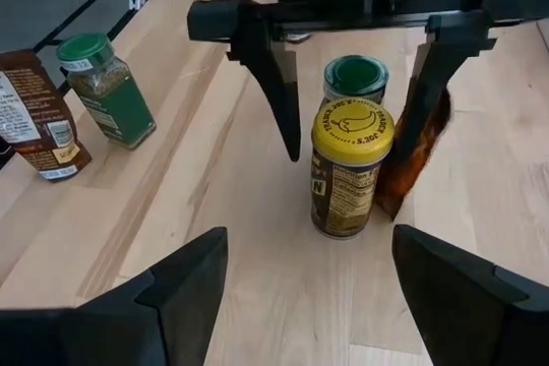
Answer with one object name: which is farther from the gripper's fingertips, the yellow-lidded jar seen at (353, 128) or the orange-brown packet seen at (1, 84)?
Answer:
The orange-brown packet.
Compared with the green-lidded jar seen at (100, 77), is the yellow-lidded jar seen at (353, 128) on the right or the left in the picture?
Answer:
Right.
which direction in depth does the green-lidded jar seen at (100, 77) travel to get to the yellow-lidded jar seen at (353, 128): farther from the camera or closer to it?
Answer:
Closer.
